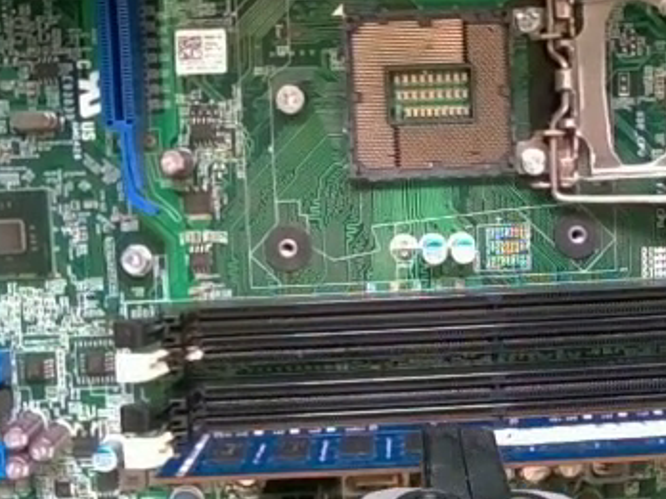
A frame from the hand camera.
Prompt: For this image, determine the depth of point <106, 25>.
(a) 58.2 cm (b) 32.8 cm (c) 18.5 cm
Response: (c) 18.5 cm

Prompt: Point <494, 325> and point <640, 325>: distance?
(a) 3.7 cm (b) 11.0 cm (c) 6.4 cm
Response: (a) 3.7 cm

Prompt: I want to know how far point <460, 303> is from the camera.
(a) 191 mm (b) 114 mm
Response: (a) 191 mm

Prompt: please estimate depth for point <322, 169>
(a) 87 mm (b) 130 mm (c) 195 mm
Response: (c) 195 mm

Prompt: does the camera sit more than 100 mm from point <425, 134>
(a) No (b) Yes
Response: (b) Yes

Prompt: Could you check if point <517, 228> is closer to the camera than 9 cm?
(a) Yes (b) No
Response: (b) No

